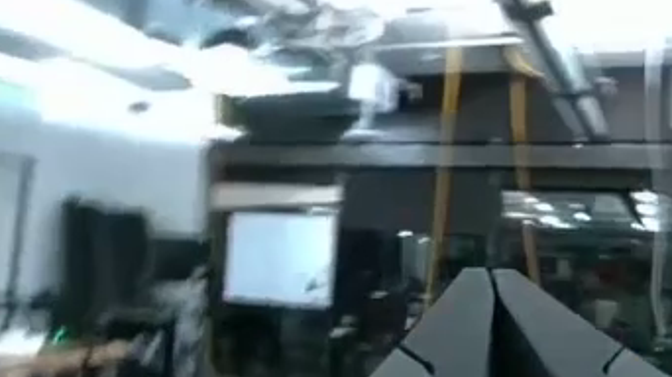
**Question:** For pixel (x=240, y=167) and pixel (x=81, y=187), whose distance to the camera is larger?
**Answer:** Pixel (x=240, y=167).

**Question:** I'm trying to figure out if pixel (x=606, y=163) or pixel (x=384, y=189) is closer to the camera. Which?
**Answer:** Pixel (x=606, y=163).

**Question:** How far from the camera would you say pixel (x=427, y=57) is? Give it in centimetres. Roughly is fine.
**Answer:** 493 centimeters.

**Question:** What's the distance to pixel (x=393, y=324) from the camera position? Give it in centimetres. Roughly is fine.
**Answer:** 469 centimeters.

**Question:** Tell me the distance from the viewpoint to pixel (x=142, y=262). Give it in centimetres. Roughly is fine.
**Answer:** 457 centimeters.

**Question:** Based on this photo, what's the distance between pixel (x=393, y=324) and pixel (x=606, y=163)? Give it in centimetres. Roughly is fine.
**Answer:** 196 centimeters.

